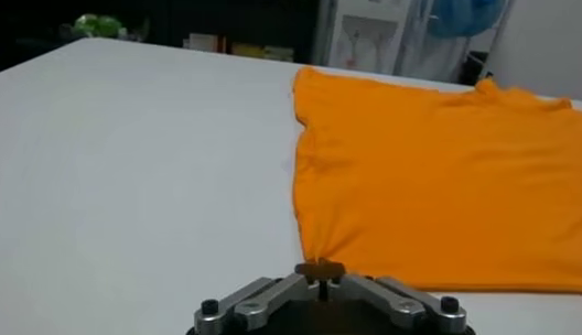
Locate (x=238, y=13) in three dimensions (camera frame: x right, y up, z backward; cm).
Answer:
(-26.0, 76.4, -183.5)

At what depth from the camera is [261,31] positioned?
1871mm

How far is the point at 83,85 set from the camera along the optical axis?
454 millimetres

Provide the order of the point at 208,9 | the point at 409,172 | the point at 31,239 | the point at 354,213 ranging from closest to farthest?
the point at 31,239
the point at 354,213
the point at 409,172
the point at 208,9

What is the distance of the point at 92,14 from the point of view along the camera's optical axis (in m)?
1.693

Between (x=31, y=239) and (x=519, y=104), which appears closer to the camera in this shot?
(x=31, y=239)

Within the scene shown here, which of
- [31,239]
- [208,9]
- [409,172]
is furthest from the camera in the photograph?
[208,9]

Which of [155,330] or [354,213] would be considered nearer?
[155,330]

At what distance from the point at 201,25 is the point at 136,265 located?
6.077ft

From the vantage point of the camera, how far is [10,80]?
0.435 metres

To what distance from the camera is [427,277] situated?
0.231 meters

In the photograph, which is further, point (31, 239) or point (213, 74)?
point (213, 74)

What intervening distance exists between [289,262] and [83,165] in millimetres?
194

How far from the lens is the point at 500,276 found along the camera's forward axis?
0.238m

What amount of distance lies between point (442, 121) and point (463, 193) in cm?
18.5

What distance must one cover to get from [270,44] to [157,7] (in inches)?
22.94

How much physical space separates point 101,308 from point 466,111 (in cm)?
52.5

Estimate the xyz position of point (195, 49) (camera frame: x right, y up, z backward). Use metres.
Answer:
(-0.466, 0.579, -1.807)

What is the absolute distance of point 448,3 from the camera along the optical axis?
148.8 centimetres

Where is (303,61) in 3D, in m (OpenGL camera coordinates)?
(0.067, 0.550, -1.901)

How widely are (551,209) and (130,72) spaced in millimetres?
531

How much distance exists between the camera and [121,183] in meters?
0.288

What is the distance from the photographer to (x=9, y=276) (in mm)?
201
